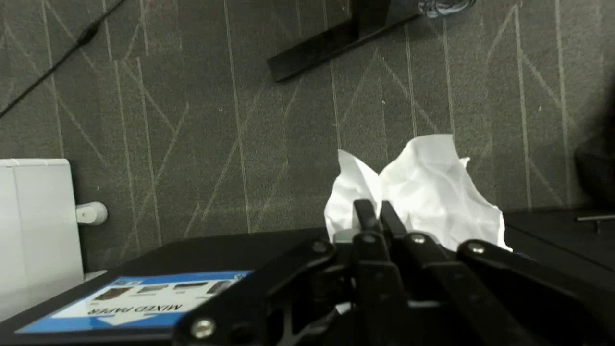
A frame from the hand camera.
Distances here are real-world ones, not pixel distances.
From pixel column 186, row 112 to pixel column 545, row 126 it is 108.6 cm.
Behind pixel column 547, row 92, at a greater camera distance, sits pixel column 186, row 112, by 15.3 cm.
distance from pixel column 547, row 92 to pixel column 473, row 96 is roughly 19.7 cm
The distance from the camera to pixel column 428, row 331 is 8.5 cm.
